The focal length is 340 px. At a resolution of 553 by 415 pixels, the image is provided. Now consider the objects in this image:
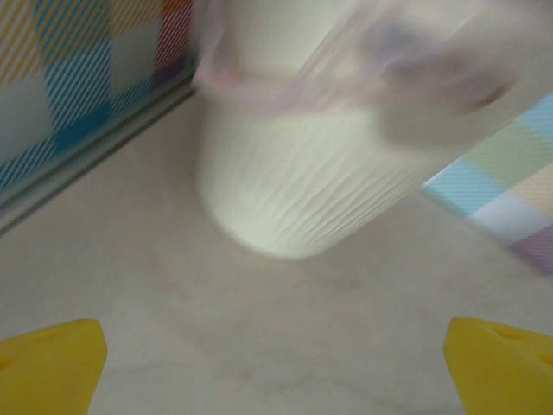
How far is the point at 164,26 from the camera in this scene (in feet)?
1.44

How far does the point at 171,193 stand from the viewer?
15.03 inches

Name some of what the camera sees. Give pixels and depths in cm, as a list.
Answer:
- bin [294, 181]: 27.7 cm

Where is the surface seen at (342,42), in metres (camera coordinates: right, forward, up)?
(0.037, 0.174, 0.086)

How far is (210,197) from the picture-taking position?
0.37 metres

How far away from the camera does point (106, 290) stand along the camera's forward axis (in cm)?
30.3

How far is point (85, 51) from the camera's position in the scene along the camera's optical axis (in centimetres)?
34.5

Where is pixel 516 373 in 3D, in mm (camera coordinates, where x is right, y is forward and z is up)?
(49, 68, -33)

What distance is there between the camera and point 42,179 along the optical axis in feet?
1.16

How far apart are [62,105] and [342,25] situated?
1.064ft

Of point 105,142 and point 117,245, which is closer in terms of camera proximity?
point 117,245

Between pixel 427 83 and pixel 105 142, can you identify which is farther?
pixel 105 142

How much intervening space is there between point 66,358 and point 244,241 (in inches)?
11.85

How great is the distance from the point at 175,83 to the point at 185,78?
0.02 m

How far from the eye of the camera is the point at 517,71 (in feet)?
0.49

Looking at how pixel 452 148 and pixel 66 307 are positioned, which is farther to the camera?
pixel 66 307

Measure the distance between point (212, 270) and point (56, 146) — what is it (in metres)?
0.24

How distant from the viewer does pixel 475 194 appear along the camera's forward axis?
535mm
